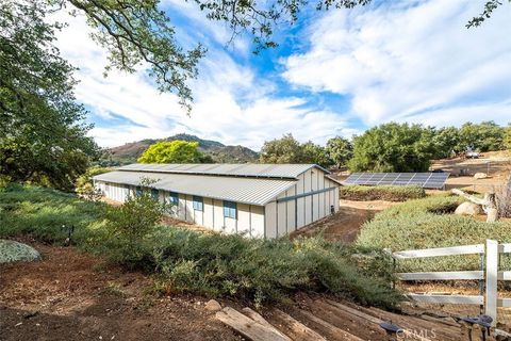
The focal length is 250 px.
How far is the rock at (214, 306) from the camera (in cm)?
255.9
